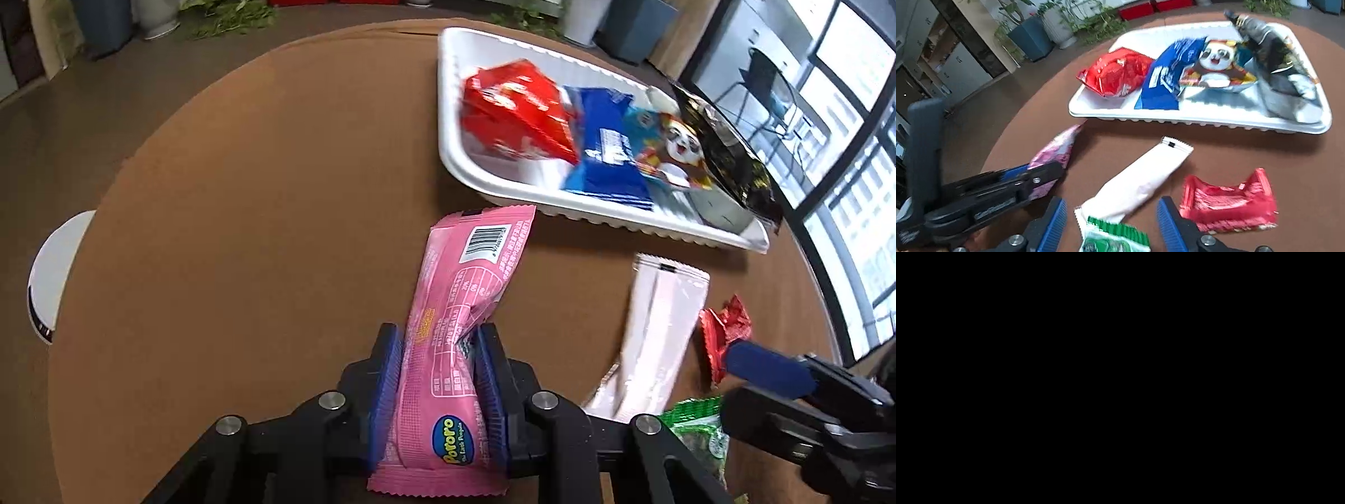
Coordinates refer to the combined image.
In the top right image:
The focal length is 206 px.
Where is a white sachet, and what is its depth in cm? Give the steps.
Position in the image: (1136, 181)
Endpoints: (1121, 170), (1145, 201)
Span in pixels = √((1145 − 1121)² + (201 − 170)²) = 39 px
Real span ≈ 3.2 cm
Depth = focal length × real span ÷ span in pixels = 206 × 3.2 ÷ 39 = 16.9 cm
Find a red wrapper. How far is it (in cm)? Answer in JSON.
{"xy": [1228, 204], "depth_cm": 11.6}
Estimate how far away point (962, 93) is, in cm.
291.6
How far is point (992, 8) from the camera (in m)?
1.780
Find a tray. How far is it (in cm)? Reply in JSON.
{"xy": [1205, 120], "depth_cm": 14.8}
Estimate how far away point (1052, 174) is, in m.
0.188
